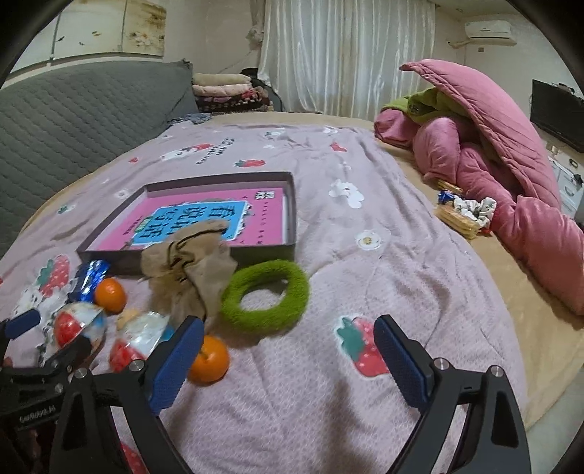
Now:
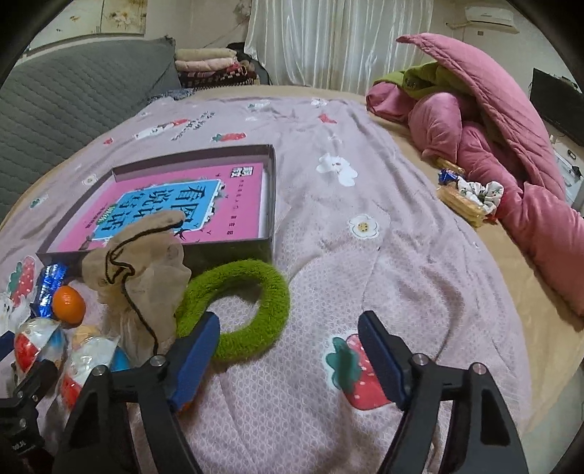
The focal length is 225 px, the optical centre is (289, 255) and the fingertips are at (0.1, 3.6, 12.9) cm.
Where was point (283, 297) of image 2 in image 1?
[304, 285]
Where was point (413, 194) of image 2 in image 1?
[412, 213]
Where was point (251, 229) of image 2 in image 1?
[277, 240]
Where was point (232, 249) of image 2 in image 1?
[263, 253]
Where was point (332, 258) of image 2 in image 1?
[342, 264]
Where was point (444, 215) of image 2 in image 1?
[439, 229]
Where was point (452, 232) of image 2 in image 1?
[445, 243]
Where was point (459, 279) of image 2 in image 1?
[448, 279]
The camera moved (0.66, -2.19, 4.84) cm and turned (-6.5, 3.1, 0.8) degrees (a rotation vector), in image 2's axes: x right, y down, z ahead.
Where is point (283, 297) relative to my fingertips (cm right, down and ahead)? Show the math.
In image 1: (304, 285)
Lens distortion: small
With the camera's turn undone = (304, 285) rotated by (6.5, -3.1, -0.8) degrees = (292, 259)
Parallax in y = 259 - 297 = -38 px
Pixels from centre = 259 - 255 = 4 px
Depth = (focal length * move down - pixels from centre * move ahead) / parallax = (225 * (-2.19) - 4 * 4.84) / (-38) = (-492.75 - 19.36) / (-38) = -512.11 / (-38) = 13.5 cm
Right of the camera = (x - centre x) * depth / focal length = (283 - 289) * 13.5 / 225 = -0.4 cm
Down from the camera = (y - centre y) * depth / focal length = (297 - 255) * 13.5 / 225 = 2.5 cm
Offset = (right, down, depth) - fingertips = (-0.4, 2.5, 13.5) - (0.1, 3.6, 12.9) = (-0.5, -1.1, 0.6) cm
Between the fingers? maybe
